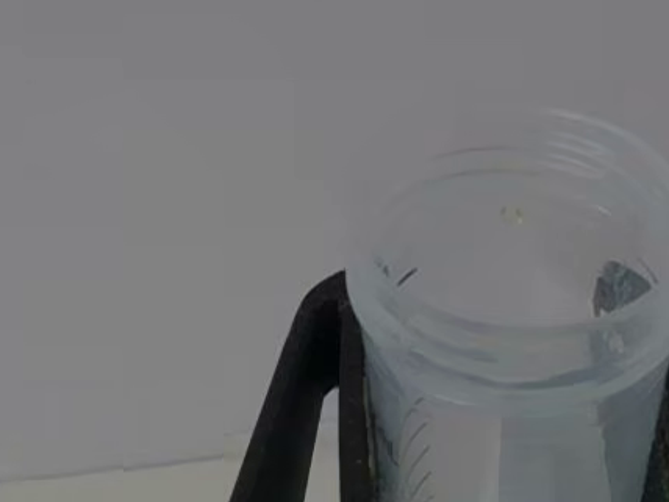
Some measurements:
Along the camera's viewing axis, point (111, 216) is 39 cm out.
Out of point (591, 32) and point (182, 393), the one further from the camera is point (182, 393).
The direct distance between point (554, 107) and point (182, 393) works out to 20 cm.
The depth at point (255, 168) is 38 cm.
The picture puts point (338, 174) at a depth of 38 cm.
